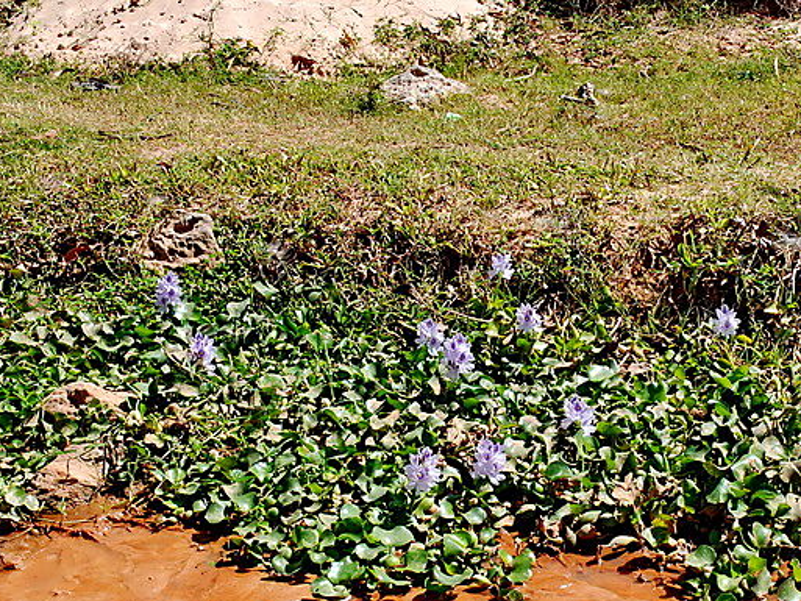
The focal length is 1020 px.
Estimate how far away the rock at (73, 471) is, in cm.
409.0
